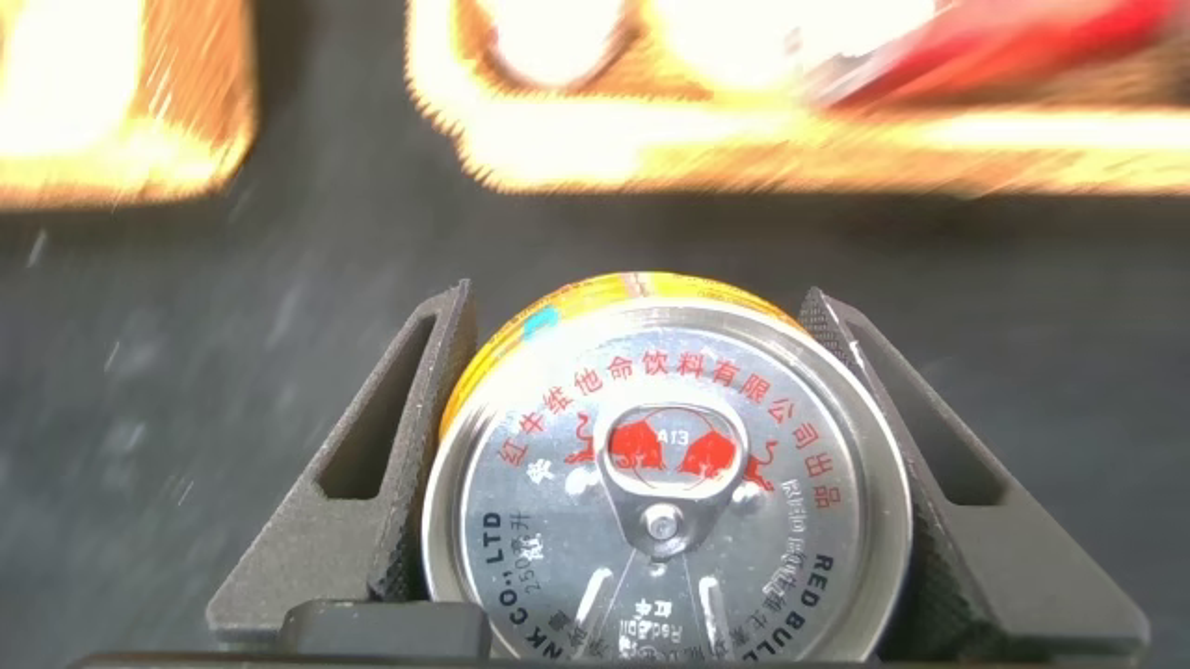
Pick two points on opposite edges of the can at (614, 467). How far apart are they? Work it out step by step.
Real span ≈ 6.3 cm
Edges: (434, 467), (902, 467)
Apparent span = 902 − 434 = 468 px
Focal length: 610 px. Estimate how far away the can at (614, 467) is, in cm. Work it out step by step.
Distance = focal length × real span ÷ apparent span = 610 × 6.3 ÷ 468 = 8.2 cm
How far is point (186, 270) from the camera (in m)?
0.259
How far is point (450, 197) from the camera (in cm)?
25.7
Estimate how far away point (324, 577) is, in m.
0.072
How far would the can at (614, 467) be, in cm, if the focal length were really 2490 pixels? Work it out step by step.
Distance = focal length × real span ÷ apparent span = 2490 × 6.3 ÷ 468 = 33.5 cm
